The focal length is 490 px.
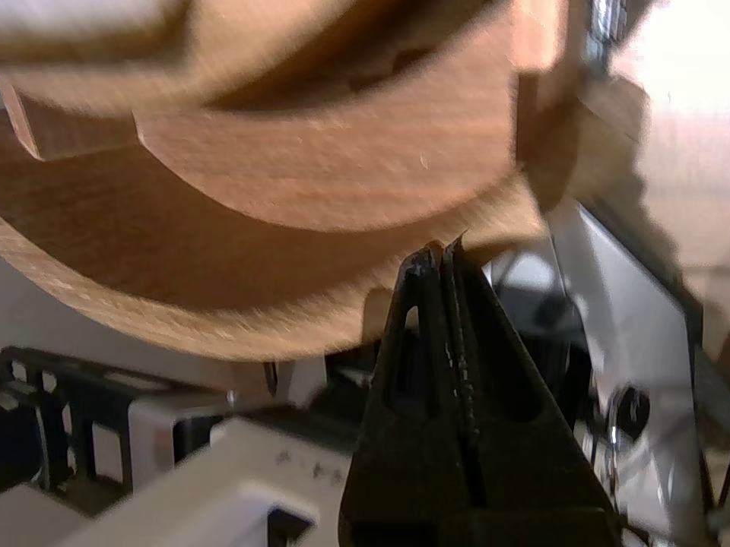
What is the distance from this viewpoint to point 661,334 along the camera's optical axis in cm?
45.7

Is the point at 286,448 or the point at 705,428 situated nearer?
the point at 286,448

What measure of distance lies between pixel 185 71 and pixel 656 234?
689 millimetres

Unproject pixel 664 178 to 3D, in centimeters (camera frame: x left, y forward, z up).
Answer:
(-40.3, 63.5, 12.8)

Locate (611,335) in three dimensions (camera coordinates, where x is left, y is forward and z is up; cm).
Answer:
(-24.7, 47.5, -6.2)

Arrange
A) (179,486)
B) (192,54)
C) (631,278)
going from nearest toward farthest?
(192,54), (179,486), (631,278)

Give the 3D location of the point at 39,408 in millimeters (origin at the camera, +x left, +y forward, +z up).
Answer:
(311, 476, -129)

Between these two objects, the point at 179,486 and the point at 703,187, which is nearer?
the point at 179,486

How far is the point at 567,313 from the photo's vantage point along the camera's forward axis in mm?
490

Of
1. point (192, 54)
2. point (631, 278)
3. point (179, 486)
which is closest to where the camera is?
point (192, 54)

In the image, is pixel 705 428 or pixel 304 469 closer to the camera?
pixel 304 469

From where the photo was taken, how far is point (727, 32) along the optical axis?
0.56 metres

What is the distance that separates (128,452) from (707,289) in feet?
2.39

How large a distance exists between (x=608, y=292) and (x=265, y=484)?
354mm

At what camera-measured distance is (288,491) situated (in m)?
0.31

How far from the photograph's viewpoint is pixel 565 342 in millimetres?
501

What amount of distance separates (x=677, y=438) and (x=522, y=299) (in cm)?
21.4

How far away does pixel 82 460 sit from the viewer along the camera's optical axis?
1.618 ft

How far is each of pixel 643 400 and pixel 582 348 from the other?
11.8cm

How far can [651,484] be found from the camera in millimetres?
503

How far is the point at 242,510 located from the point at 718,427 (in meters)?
0.48

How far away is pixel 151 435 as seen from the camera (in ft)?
1.34

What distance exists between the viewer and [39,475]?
0.48m
